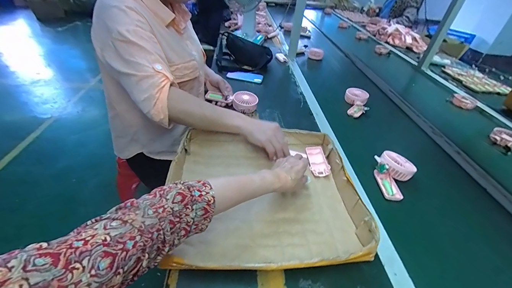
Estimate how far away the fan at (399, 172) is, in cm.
61.3
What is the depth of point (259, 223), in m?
0.503
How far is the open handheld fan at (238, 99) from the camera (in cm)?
84.5
